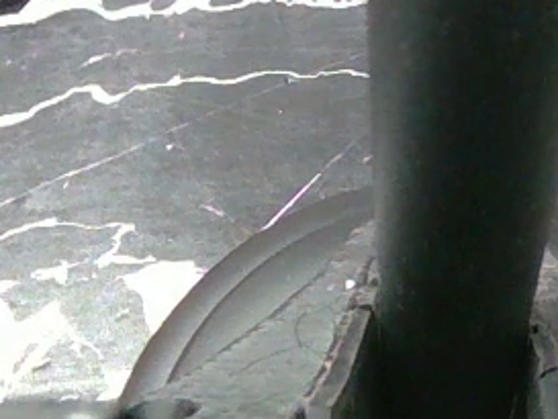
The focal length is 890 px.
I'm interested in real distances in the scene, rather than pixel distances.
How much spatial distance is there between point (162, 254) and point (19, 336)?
0.030 metres

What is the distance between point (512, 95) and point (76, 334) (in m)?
0.131

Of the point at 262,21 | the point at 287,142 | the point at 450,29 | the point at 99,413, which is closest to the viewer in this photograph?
the point at 99,413

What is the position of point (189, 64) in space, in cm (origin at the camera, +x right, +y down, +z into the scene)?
(-2.1, -3.6, 22.1)

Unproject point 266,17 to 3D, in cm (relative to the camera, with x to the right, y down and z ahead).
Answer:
(-0.3, -4.9, 22.8)

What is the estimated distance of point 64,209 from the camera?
200mm

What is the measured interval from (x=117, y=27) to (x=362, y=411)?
15.8 cm

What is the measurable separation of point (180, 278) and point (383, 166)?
11.1 cm

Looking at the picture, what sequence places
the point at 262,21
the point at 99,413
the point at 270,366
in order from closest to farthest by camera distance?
the point at 99,413 < the point at 270,366 < the point at 262,21

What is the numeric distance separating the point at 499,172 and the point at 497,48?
0.047 feet

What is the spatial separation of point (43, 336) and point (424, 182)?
12.2 centimetres

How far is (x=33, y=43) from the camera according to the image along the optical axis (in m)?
0.234

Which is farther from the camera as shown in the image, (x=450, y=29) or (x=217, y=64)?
(x=217, y=64)

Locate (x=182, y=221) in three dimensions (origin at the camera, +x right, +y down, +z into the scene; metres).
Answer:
(-0.019, 0.002, 0.193)

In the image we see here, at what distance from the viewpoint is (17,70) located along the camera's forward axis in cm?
22.9

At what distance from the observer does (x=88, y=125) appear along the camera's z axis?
21.4 centimetres

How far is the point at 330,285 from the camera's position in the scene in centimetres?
11.2

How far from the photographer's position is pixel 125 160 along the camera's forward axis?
0.206 m

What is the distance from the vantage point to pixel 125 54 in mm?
227

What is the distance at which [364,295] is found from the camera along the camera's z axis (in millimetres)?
109

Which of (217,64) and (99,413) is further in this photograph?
(217,64)

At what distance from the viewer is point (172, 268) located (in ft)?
0.612
